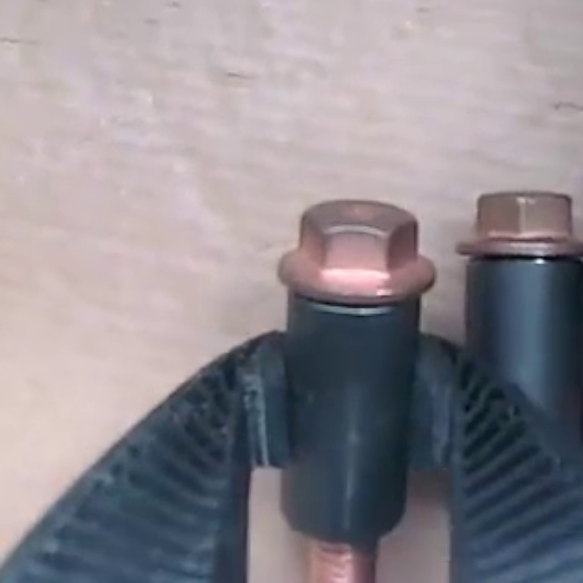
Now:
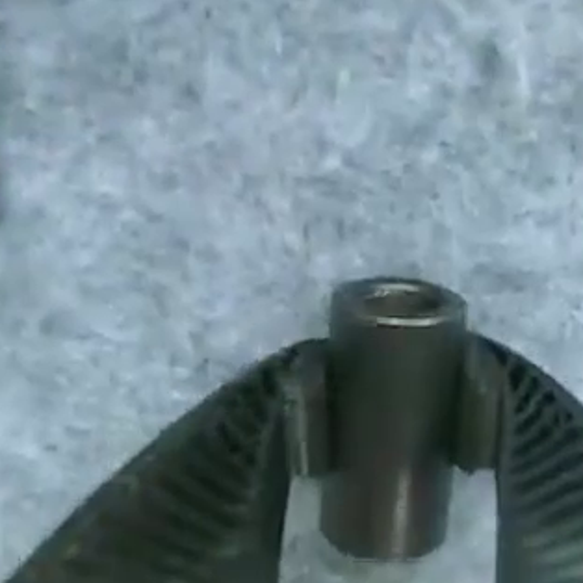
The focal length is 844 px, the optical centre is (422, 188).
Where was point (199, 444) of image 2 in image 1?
on the gripper
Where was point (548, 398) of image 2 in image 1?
on the gripper
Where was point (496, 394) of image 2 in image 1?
on the gripper
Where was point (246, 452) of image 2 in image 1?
on the gripper
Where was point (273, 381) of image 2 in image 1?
on the gripper
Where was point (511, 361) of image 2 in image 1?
on the gripper
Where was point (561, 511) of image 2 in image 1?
on the gripper
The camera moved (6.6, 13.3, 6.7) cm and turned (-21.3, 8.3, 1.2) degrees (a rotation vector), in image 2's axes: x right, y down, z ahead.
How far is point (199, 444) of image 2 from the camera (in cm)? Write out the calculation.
In image 1: it moves with the camera, so can't triangulate
Depth by eye ≈ 9.7 cm
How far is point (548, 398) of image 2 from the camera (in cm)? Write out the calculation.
In image 1: it moves with the camera, so can't triangulate
Depth by eye ≈ 10.6 cm
